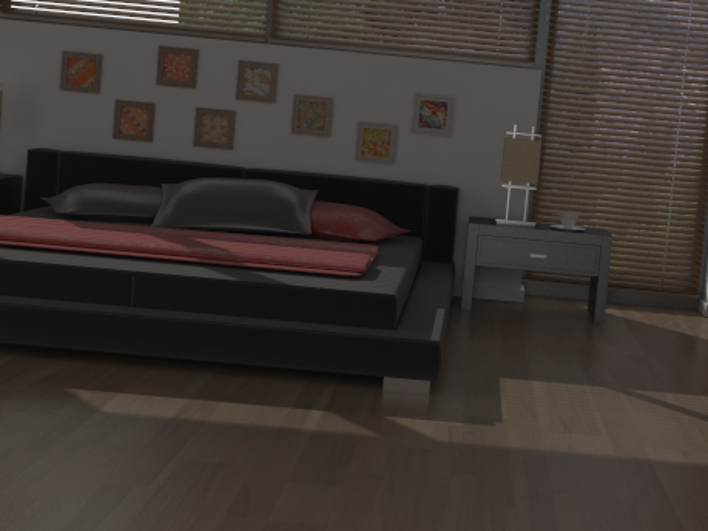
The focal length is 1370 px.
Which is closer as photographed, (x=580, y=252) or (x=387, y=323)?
(x=387, y=323)

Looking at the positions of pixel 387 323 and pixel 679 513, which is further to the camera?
pixel 387 323

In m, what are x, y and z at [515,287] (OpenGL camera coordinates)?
(0.84, -0.12, -7.04)

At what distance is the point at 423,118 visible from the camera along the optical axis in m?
6.99

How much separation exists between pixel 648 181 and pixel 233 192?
7.47 feet

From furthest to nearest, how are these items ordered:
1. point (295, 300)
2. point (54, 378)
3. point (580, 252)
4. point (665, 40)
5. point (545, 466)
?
point (665, 40), point (580, 252), point (295, 300), point (54, 378), point (545, 466)

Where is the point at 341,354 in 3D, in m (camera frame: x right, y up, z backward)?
(-0.04, -0.30, -4.66)

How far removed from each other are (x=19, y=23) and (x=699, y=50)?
11.5 ft

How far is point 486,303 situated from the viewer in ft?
22.7

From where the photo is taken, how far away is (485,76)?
6.93 meters

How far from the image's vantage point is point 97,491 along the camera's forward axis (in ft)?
11.0

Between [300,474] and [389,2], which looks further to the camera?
[389,2]

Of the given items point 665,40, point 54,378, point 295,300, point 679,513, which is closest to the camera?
point 679,513

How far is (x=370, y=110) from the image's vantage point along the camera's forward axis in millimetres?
7006

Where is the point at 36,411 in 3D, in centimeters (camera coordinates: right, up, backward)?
(-91, -42, -408)

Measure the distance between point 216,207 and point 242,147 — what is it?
0.86m

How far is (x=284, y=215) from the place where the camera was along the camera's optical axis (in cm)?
630

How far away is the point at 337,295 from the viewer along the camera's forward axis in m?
4.80

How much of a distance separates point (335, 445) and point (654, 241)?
148 inches

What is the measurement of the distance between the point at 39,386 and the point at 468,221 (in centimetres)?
311

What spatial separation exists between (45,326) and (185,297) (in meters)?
0.47

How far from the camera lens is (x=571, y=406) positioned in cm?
464

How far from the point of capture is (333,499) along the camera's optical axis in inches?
134
